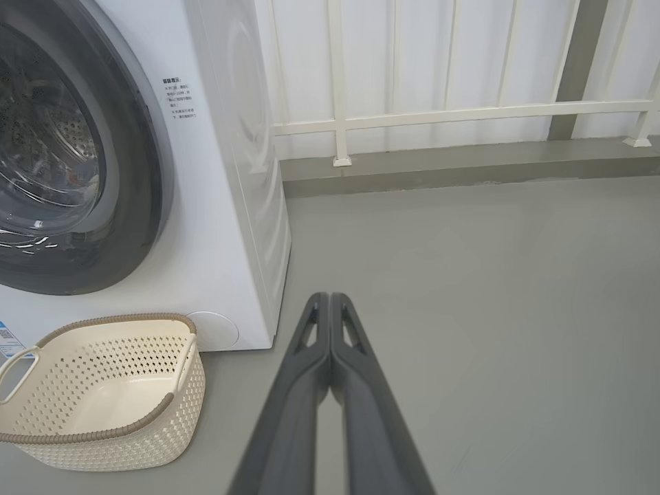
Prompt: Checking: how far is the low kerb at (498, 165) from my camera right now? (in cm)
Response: About 121.7cm from the camera.

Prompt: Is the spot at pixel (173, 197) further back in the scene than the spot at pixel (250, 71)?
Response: No.

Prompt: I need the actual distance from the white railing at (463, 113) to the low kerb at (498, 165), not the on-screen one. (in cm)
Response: approx 22.5cm

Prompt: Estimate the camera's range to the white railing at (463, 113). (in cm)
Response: 122.0cm, roughly.

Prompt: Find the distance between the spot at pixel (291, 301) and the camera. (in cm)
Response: I'd say 76.9cm.

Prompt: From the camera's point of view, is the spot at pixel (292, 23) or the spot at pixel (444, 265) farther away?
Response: The spot at pixel (292, 23) is the more distant one.

